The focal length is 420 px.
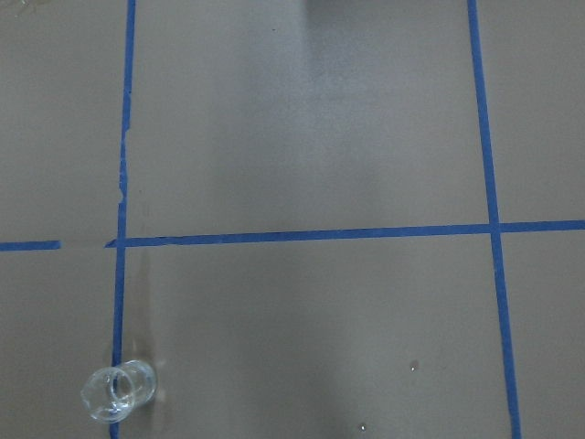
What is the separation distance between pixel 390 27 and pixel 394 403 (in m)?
0.405

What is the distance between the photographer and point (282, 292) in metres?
0.445

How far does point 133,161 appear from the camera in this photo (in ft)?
1.580

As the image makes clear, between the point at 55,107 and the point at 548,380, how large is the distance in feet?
2.009

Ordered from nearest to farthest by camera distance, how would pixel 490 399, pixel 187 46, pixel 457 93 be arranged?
pixel 490 399
pixel 457 93
pixel 187 46

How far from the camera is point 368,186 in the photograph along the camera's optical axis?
45.4 centimetres

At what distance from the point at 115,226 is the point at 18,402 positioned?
0.701ft

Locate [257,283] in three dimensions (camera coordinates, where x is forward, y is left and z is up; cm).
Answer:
(44.9, 3.9, -6.9)

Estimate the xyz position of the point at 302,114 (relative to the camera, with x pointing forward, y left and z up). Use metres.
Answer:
(0.473, -0.010, 0.116)

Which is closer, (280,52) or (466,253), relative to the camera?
(466,253)

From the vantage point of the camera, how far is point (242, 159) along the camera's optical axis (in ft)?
1.545

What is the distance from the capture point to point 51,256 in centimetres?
47.3

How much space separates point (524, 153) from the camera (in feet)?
1.461

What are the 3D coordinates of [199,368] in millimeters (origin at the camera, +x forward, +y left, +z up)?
(441, 98, -157)

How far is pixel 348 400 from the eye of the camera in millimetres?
424

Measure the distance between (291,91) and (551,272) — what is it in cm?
33.3

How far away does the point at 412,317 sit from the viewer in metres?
0.430

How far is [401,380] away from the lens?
16.63 inches

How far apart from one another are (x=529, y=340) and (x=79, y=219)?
0.494 metres

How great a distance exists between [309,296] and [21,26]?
484 millimetres

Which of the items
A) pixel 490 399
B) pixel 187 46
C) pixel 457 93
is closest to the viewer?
pixel 490 399

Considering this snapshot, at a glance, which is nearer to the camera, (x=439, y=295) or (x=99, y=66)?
(x=439, y=295)

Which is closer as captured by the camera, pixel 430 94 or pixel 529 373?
pixel 529 373
